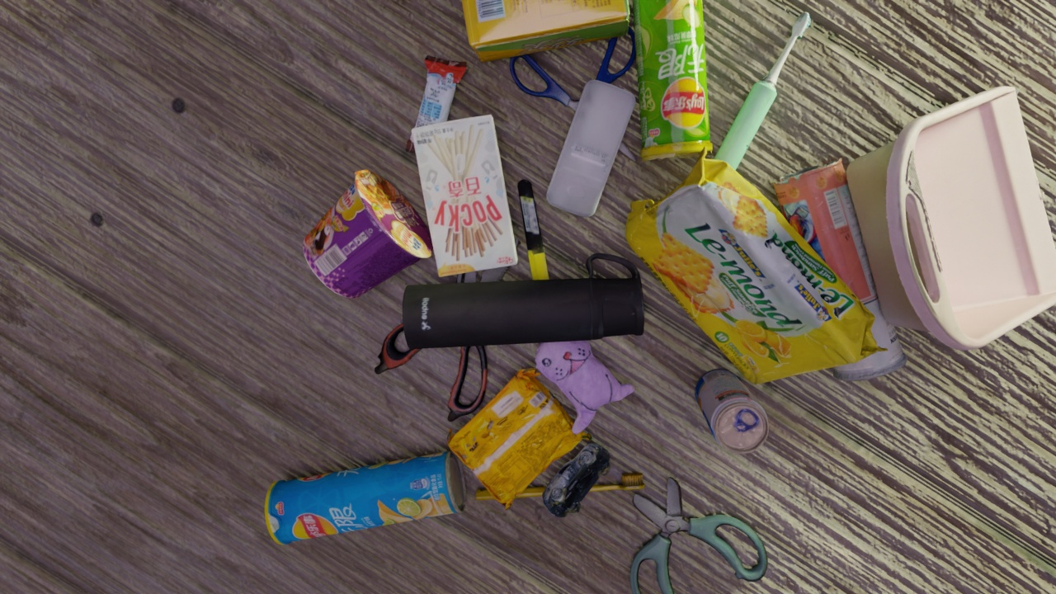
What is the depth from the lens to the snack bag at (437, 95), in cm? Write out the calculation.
Opposite edges: (441, 58), (431, 124)
Actual size across the line of sight ~ 7.1 cm
Apparent size = sqrt((441 - 431)**2 + (124 - 58)**2) = 67 px
Focal length ~ 760 px
Distance = focal length * actual size / apparent size = 760 * 7.1 / 67 = 80.5 cm
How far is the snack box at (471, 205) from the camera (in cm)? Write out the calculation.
Opposite edges: (450, 120), (477, 271)
Actual size across the line of sight ~ 15.9 cm
Apparent size = sqrt((477 - 450)**2 + (271 - 120)**2) = 153 px
Distance = focal length * actual size / apparent size = 760 * 15.9 / 153 = 79.0 cm
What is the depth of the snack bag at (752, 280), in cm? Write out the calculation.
Opposite edges: (697, 160), (872, 355)
Actual size across the line of sight ~ 25.5 cm
Apparent size = sqrt((872 - 697)**2 + (355 - 160)**2) = 262 px
Distance = focal length * actual size / apparent size = 760 * 25.5 / 262 = 74.0 cm
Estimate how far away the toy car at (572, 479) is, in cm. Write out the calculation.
Opposite edges: (600, 445), (552, 514)
Actual size across the line of sight ~ 9.1 cm
Apparent size = sqrt((600 - 552)**2 + (514 - 445)**2) = 84 px
Distance = focal length * actual size / apparent size = 760 * 9.1 / 84 = 82.3 cm
